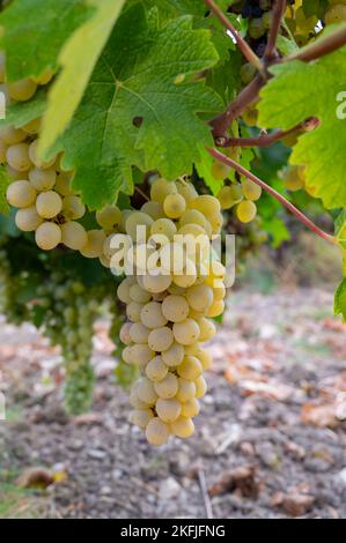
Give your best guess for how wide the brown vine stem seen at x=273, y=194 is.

0.4 cm

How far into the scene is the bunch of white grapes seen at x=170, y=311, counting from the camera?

64.7 cm

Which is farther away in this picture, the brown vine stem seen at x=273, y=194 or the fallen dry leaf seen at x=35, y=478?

the fallen dry leaf

